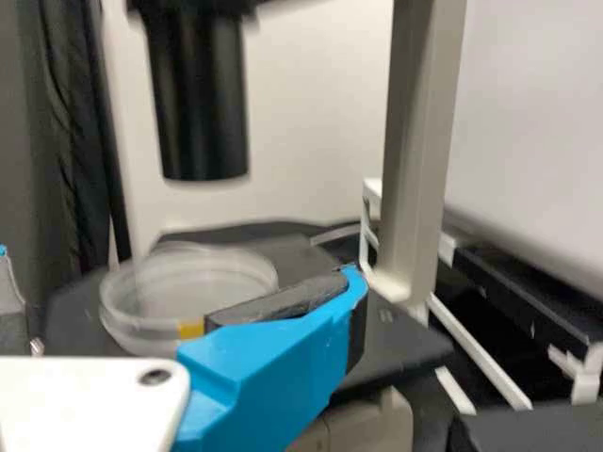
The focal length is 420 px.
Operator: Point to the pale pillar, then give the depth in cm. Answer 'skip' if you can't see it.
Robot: (419, 141), 25 centimeters
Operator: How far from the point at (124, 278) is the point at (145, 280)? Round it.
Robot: 1 centimeter
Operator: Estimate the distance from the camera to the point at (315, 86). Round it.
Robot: 101 centimeters
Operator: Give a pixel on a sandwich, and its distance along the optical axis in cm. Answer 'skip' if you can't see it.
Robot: skip
